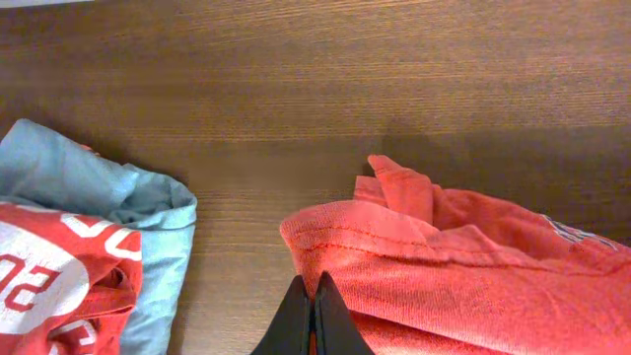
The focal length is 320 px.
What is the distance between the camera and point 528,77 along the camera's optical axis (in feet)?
0.927

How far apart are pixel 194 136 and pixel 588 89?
0.359m

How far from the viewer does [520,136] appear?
283 mm

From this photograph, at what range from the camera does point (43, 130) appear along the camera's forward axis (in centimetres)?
28.3

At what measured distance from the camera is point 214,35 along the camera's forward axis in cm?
30.7

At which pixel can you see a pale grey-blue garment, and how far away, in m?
(117,192), 0.264 m

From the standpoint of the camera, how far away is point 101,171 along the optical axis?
271 millimetres

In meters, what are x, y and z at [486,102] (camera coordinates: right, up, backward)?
(0.152, 0.068, -0.285)

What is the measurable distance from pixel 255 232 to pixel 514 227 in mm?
216

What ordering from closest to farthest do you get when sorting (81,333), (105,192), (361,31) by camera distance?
1. (81,333)
2. (105,192)
3. (361,31)

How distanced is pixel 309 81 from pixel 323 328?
0.265 meters

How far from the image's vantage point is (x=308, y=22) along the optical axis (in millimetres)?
299

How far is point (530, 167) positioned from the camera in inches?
11.09

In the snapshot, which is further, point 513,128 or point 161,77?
point 161,77

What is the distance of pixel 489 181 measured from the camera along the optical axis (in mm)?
284

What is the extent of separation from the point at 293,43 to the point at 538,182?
25.5cm

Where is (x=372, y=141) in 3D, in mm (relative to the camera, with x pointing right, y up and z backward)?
(50, 34, -294)
